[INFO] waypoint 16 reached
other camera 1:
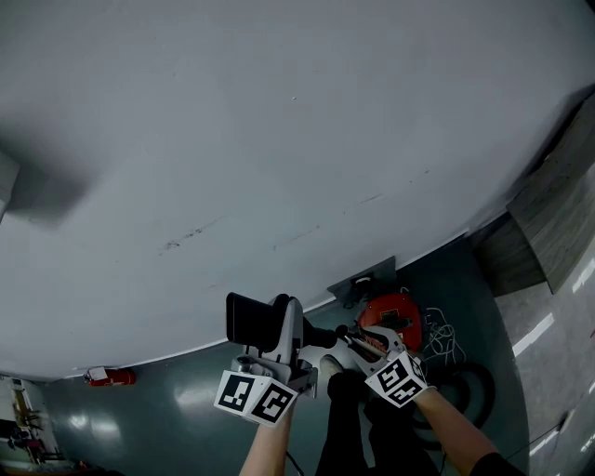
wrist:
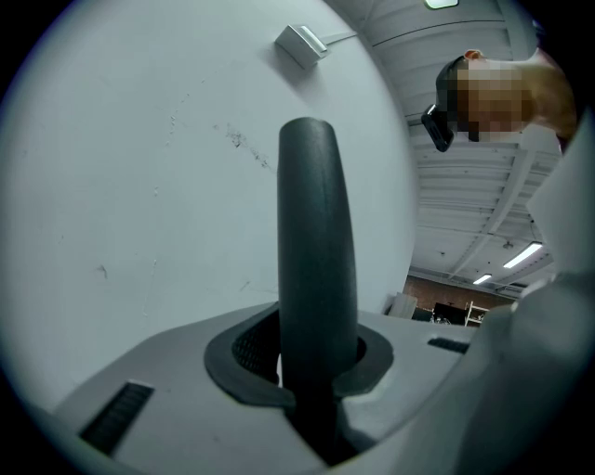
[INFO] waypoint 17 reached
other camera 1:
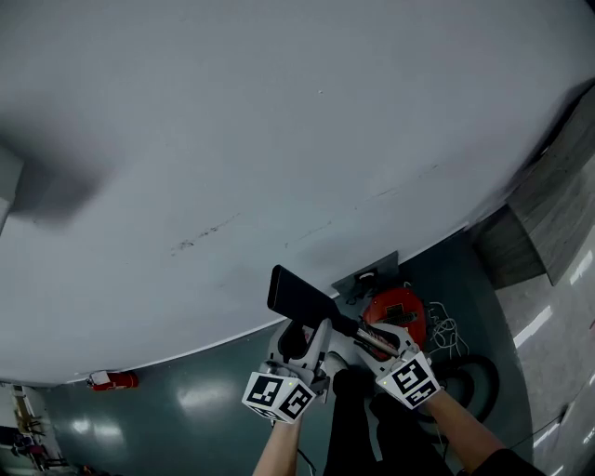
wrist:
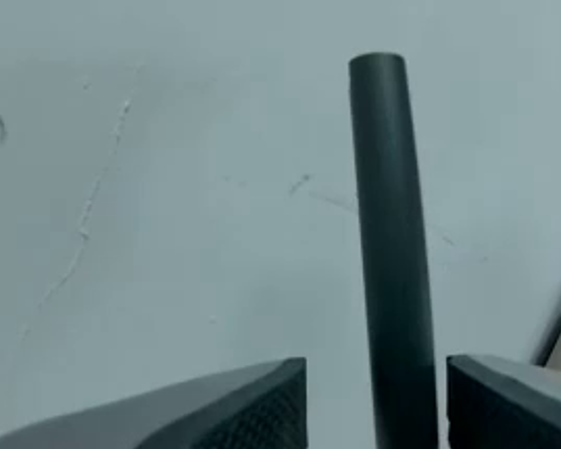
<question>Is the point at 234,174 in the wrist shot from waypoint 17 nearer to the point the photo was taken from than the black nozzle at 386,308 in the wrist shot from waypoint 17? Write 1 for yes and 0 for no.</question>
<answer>0</answer>
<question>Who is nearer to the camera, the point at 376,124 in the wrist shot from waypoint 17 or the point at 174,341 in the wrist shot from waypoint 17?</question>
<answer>point at 376,124 in the wrist shot from waypoint 17</answer>
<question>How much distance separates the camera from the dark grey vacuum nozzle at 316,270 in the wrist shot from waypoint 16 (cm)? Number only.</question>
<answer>5.8</answer>
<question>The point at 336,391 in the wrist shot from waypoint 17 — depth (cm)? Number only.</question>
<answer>27.8</answer>
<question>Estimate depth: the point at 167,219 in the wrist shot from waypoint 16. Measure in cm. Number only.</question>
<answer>10.6</answer>
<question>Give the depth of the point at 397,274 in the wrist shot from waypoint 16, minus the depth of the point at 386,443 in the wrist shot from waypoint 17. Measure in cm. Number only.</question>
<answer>83.0</answer>
